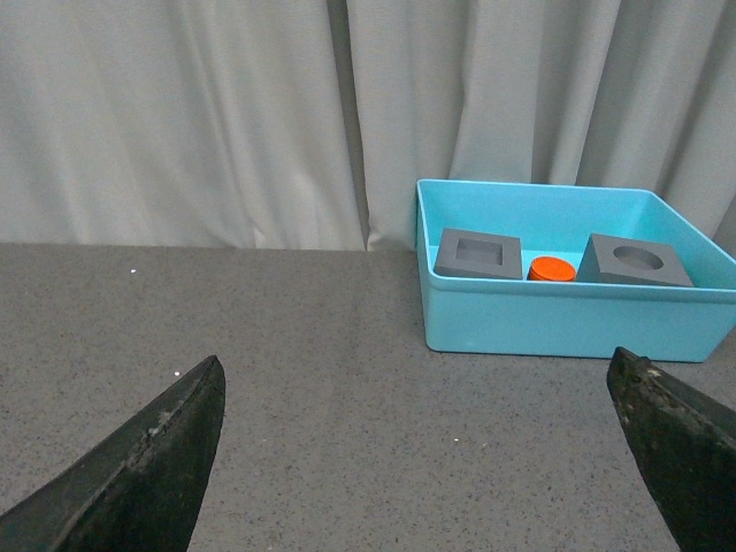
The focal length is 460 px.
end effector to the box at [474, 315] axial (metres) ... 0.297
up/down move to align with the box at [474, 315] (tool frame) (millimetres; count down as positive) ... 187
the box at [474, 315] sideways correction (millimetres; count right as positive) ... 96
